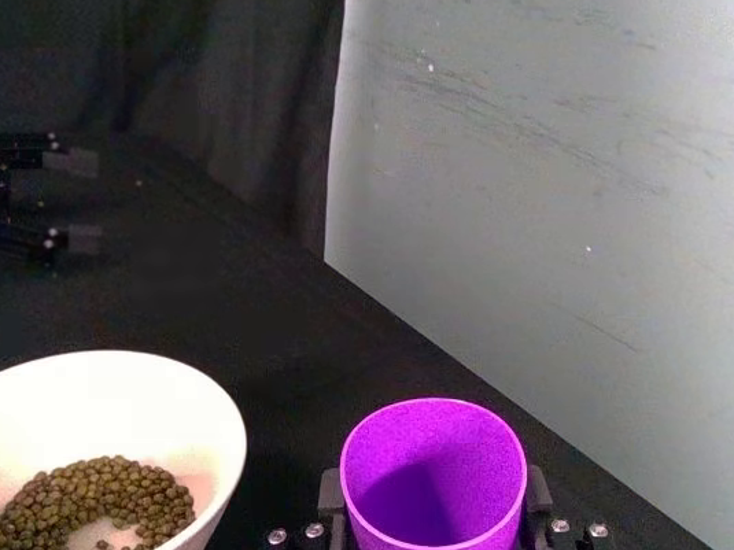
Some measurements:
<question>Note to self: check how much farther the spot at pixel x=683, y=257 is from the camera than the cup at x=432, y=488. In inches, please.</question>
<answer>16.3 inches</answer>
<question>I'd like the distance from the camera to the spot at pixel x=515, y=103. In inches, please.</question>
<answer>27.4 inches</answer>
<question>Depth difference? the spot at pixel x=235, y=52 vs. the spot at pixel x=151, y=165. In inches, please.</question>
<answer>4.6 inches</answer>
<question>What is the distance between the camera and the spot at pixel x=224, y=143 (inches)?</question>
<answer>35.3 inches</answer>
<question>Give me the range from the camera to the spot at pixel x=435, y=390. In inches, please.</question>
<answer>16.9 inches</answer>
<question>I'd like the distance from the camera to the spot at pixel x=52, y=26. In inches, please.</question>
<answer>28.1 inches</answer>
